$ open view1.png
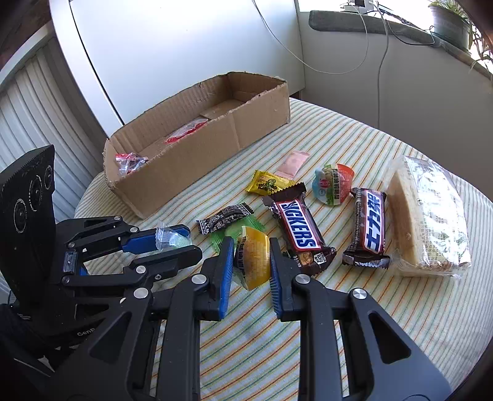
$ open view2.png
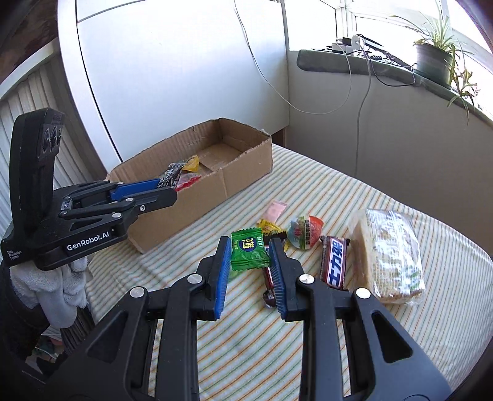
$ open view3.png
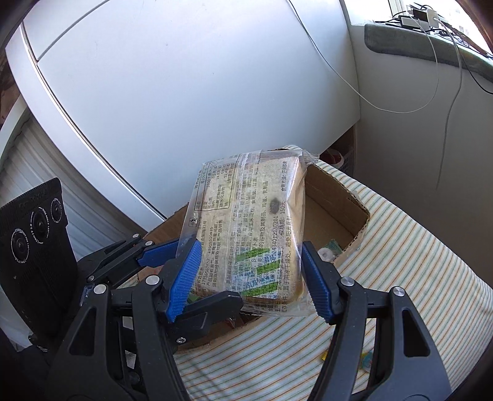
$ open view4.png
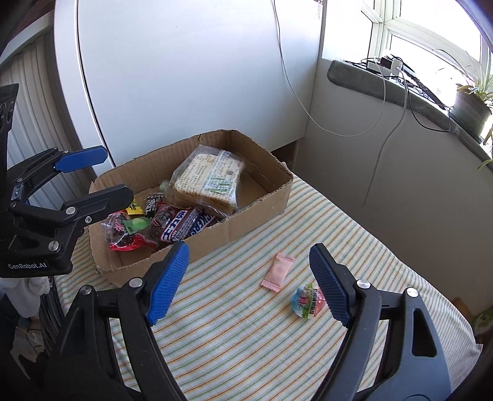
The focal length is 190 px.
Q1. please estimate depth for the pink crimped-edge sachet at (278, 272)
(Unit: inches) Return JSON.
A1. {"value_in": 8.0}

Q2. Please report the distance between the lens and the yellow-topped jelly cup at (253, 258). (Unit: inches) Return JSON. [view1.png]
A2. {"value_in": 3.9}

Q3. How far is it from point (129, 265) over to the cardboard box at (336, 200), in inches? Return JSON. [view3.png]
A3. {"value_in": 8.5}

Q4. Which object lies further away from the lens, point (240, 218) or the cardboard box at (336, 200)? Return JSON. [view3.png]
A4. {"value": "cardboard box at (336, 200)"}

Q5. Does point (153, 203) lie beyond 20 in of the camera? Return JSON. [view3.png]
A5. {"value": false}

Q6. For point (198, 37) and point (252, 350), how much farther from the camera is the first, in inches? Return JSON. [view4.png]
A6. {"value_in": 4.1}

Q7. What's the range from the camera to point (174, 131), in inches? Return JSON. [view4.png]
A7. {"value_in": 13.8}

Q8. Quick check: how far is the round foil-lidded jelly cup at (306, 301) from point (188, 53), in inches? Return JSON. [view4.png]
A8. {"value_in": 16.3}

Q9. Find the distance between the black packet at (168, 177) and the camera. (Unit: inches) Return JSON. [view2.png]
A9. {"value_in": 10.9}

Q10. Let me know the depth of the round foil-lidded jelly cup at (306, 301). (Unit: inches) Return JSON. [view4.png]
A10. {"value_in": 6.6}

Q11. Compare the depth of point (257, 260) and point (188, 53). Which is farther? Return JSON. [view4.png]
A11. {"value": "point (188, 53)"}

